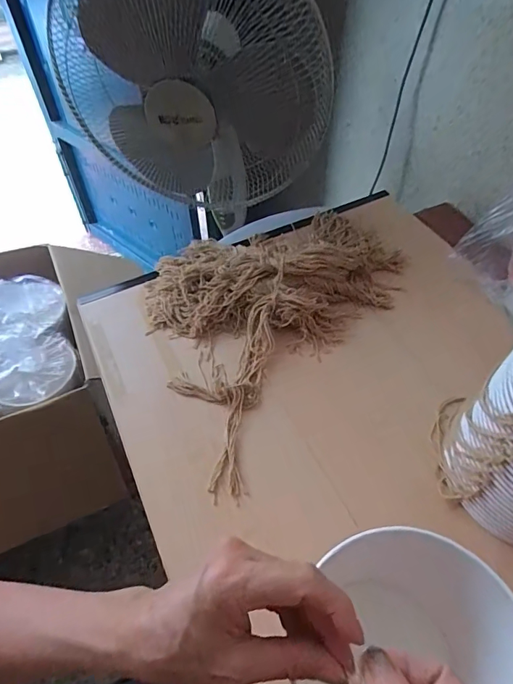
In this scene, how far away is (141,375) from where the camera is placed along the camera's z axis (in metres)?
0.586

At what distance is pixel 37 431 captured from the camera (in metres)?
0.754

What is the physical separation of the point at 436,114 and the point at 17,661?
3.089ft

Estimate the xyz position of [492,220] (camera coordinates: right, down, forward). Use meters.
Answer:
(0.330, -0.170, 0.604)

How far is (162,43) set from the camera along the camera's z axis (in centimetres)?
84.8

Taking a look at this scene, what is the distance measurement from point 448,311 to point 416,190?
0.378 m

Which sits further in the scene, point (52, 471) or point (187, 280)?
point (52, 471)

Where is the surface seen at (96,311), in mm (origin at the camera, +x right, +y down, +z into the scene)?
(-244, -46, 657)

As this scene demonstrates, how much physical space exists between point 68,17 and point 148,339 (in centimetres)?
64.5

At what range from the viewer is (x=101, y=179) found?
1386mm

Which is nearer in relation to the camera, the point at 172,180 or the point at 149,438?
the point at 149,438

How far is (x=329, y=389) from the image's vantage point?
58.3 cm

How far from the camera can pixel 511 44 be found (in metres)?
0.631

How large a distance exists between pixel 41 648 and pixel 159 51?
3.292 ft

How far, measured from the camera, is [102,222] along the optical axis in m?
1.585

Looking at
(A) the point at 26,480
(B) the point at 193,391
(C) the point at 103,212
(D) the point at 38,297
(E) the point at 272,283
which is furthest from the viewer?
(C) the point at 103,212

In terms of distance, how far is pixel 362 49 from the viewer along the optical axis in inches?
35.50

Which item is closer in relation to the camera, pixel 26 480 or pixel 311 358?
pixel 311 358

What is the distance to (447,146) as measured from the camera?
2.606 feet

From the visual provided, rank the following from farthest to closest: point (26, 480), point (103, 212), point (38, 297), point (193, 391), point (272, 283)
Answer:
point (103, 212) → point (38, 297) → point (26, 480) → point (272, 283) → point (193, 391)

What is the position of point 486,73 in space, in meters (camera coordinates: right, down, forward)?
(0.364, -0.424, 0.682)

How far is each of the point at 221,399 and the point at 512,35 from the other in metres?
0.668

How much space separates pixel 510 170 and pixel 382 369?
15.84 inches
